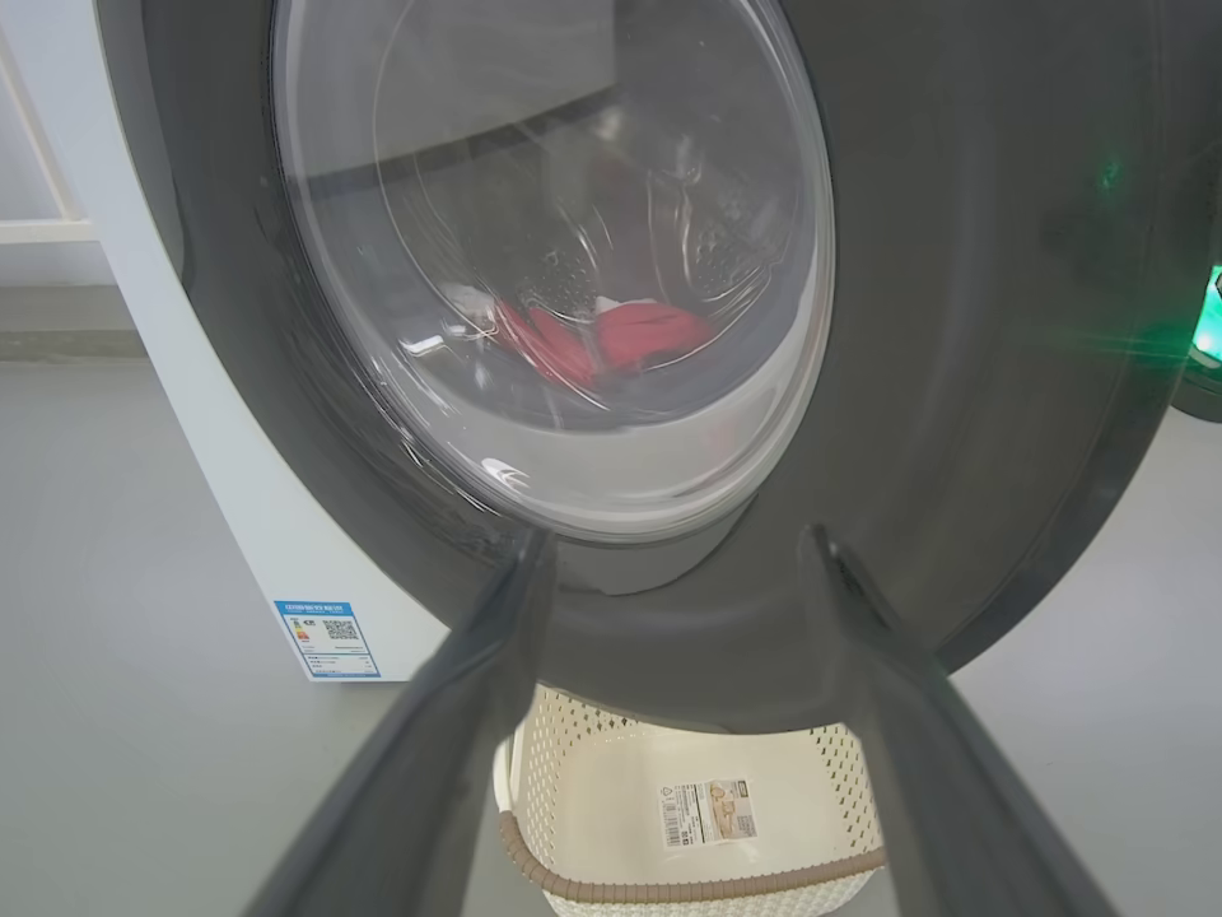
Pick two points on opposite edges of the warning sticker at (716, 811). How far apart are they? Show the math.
Real size ~ 7.5 cm
Endpoints: (661, 818), (751, 807)
Apparent size = sqrt((751 - 661)**2 + (818 - 807)**2) = 91 px
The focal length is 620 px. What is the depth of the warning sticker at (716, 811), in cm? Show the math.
Distance from the camera = focal length * real size / apparent size = 620 * 7.5 / 91 = 51.1 cm
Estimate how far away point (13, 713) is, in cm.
57.1
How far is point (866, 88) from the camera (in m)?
0.143
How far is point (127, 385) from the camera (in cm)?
106.5
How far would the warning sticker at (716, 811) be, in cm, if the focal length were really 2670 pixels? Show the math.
Distance from the camera = focal length * real size / apparent size = 2670 * 7.5 / 91 = 220.1 cm
